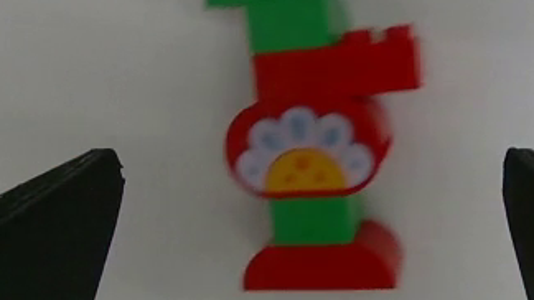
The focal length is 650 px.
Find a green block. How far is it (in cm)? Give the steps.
Pixel: (304, 221)
Endpoints: (273, 223), (360, 218)
Apparent span = √((360 − 273)² + (223 − 218)²) = 87 px
Actual span ≈ 3.5 cm
Distance from the camera = focal length × actual span ÷ apparent span = 650 × 3.5 ÷ 87 = 26.1 cm
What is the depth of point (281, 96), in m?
0.25
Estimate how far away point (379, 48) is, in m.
0.24
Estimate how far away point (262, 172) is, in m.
0.25
